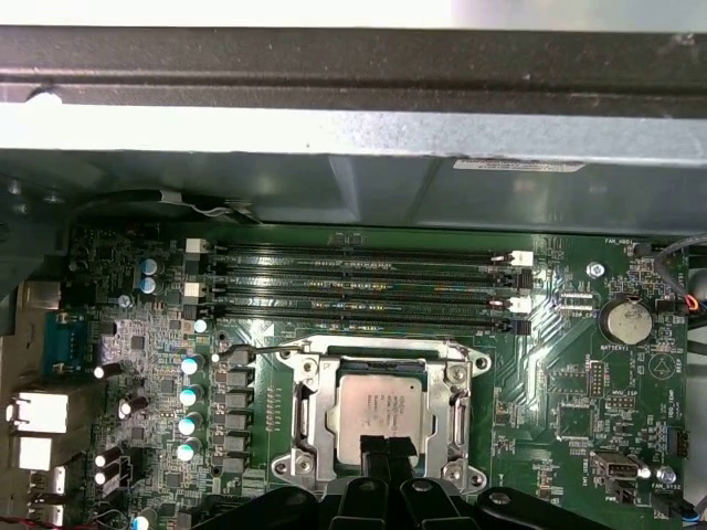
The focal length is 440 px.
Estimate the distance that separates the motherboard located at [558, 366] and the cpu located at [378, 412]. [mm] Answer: Roughly 88 mm
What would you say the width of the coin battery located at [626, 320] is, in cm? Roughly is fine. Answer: Roughly 2 cm
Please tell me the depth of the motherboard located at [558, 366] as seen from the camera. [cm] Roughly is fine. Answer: Roughly 21 cm
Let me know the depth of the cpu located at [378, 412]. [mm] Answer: Roughly 202 mm
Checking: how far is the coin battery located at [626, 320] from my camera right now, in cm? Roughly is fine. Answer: Roughly 20 cm
